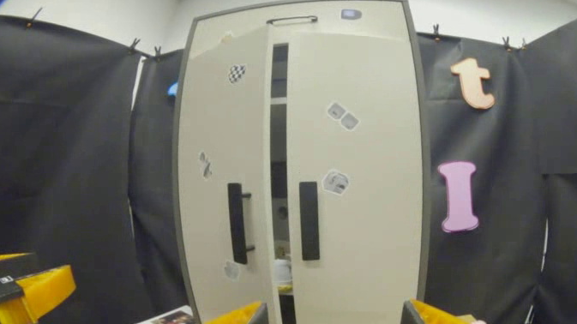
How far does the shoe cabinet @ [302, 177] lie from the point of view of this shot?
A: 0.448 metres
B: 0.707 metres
A: 0.448 metres
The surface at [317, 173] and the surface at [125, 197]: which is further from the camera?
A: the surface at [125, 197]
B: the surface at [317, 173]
A: the surface at [125, 197]
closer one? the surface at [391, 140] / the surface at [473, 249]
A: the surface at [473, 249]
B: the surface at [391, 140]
B: the surface at [391, 140]
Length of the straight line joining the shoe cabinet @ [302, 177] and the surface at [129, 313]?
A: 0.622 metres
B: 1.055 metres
B: 1.055 metres
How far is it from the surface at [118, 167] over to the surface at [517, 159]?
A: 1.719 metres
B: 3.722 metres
A: 1.719 metres
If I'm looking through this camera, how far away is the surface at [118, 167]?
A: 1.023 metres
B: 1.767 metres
A: 1.023 metres
